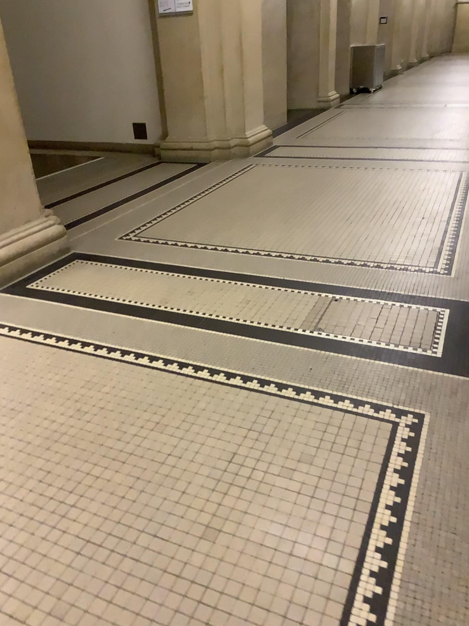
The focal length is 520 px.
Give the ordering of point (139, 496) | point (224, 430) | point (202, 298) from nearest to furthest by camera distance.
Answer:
point (139, 496), point (224, 430), point (202, 298)

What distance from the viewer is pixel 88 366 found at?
2377mm

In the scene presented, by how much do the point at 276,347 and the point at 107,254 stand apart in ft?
5.64

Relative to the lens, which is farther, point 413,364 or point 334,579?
point 413,364

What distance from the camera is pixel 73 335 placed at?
2650mm

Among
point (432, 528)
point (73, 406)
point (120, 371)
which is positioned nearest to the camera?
point (432, 528)

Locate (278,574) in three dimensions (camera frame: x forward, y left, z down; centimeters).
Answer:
(140, -12, 73)

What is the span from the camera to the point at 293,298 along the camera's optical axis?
114 inches

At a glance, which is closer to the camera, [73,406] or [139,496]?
[139,496]

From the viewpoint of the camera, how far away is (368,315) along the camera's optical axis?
2.64 m

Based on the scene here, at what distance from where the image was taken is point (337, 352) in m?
2.38

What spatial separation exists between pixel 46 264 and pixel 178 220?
3.97 feet

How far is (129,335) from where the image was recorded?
262 cm

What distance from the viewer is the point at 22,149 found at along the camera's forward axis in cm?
337

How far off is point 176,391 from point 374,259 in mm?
1770

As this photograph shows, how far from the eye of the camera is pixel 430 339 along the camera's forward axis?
2.40 meters

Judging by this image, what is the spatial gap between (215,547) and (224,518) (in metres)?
0.11

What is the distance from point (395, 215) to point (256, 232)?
1128 mm

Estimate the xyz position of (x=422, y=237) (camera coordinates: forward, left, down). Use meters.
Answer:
(3.64, -1.33, -0.48)

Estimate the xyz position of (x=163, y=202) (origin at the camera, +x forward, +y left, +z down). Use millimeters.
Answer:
(4727, 635, -939)

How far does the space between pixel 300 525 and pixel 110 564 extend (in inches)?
21.9

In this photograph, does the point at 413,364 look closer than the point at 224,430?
No

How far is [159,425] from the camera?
1989mm
